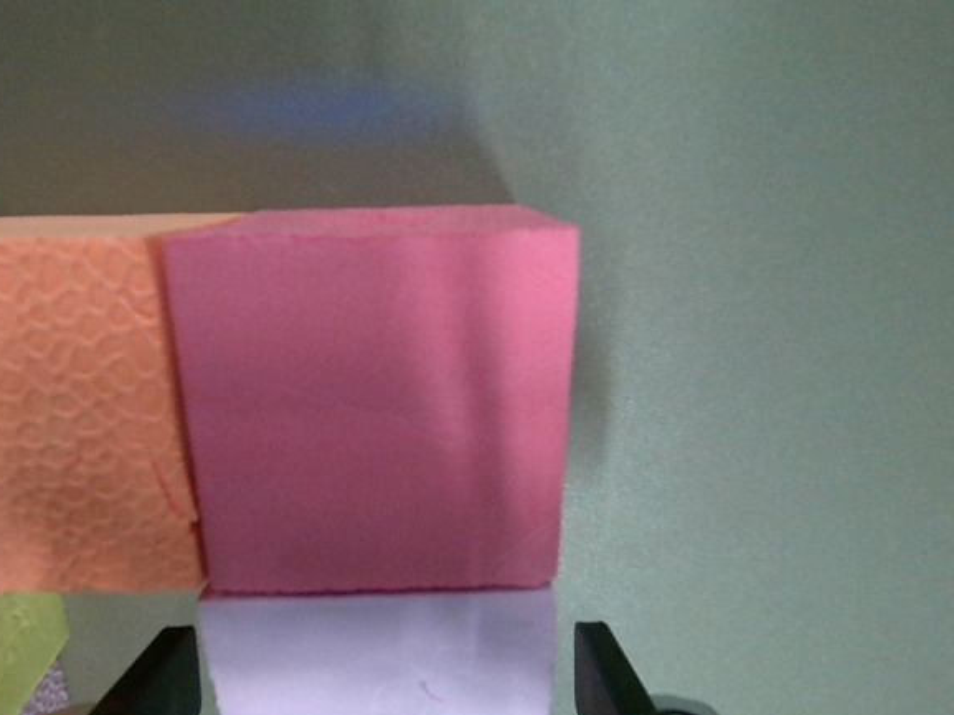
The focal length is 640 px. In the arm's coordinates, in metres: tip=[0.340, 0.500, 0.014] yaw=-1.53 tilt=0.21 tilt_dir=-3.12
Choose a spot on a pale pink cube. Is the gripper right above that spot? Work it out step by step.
Pale pink cube: at (375, 694)
Going straight down, the gripper lands at: (387, 631)
Offset right in the picture ≈ 0.001 m
Offset up in the picture ≈ 0.022 m (measured parallel to the ground, though from here the point appears below the landing spot)
Picture right, in the arm's axes = (cos(yaw), sin(yaw)) = (cos(-1.53), sin(-1.53)) = (0.041, -0.999)
Picture up, in the arm's axes = (-sin(yaw), cos(yaw)) = (0.999, 0.041)
Move = offset right × picture right + offset up × picture up = 0.001 × (0.041, -0.999) + 0.022 × (0.999, 0.041) = (0.022, 0.000) m
Target = tip + move = (0.340, 0.500) + (0.022, 0.000) = (0.362, 0.500) m
Length of the move = √(0.022² + 0.000²) = 0.022 m
Lined up (within 0.02 m)? 0.022 ≥ 0.02, so no
